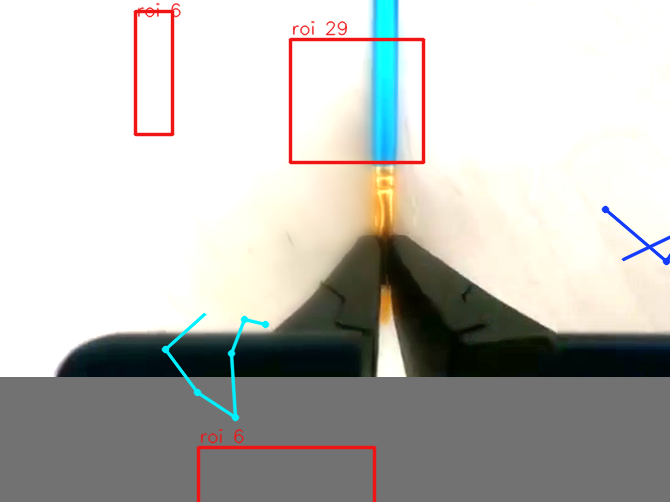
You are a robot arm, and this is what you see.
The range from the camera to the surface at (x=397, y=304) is 84 millimeters.
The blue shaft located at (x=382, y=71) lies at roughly 78 millimeters from the camera.
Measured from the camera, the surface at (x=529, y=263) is 89 millimeters away.
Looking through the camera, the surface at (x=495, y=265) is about 88 millimeters away.
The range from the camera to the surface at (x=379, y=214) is 84 millimeters.
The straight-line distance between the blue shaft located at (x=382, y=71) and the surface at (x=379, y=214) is 29 millimeters.
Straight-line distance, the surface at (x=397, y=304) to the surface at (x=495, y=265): 24 millimeters.
